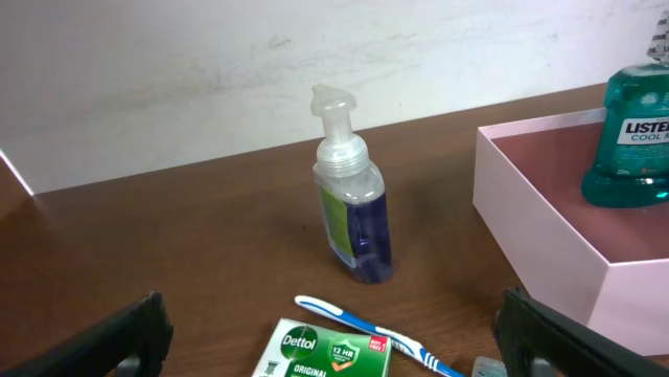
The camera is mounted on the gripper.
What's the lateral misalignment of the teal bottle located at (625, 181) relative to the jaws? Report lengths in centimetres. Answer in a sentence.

Measured sideways from the fingers, the position of the teal bottle located at (625, 181) is 27.8 centimeters right.

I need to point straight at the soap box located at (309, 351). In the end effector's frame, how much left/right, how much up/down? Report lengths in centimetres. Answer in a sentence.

The sideways and vertical offset from the gripper's axis to the soap box located at (309, 351) is 1.7 centimeters left and 13.2 centimeters down.

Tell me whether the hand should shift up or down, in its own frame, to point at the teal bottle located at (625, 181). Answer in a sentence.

In the gripper's frame, the vertical direction toward the teal bottle located at (625, 181) is down.

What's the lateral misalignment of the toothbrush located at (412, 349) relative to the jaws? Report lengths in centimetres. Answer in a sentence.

Measured sideways from the fingers, the position of the toothbrush located at (412, 349) is 5.6 centimeters right.

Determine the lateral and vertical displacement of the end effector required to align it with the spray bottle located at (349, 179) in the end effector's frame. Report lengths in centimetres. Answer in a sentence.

The sideways and vertical offset from the gripper's axis to the spray bottle located at (349, 179) is 1.1 centimeters right and 3.6 centimeters down.

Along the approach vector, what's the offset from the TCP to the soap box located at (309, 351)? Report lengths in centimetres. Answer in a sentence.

Only counting the approach direction, the soap box located at (309, 351) is forward of the fingertip plane by 9.1 centimeters.

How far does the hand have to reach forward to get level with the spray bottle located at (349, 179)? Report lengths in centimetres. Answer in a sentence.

Ignoring sideways offset, the spray bottle located at (349, 179) is ahead of the fingertips along the tool axis by 16.6 centimeters.

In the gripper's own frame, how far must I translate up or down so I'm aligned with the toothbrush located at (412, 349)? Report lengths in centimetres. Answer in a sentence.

In the gripper's frame, the vertical correction needed to align with the toothbrush located at (412, 349) is 13.9 centimeters down.

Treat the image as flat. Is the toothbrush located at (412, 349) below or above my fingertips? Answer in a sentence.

In the image, the toothbrush located at (412, 349) is below the fingertips.

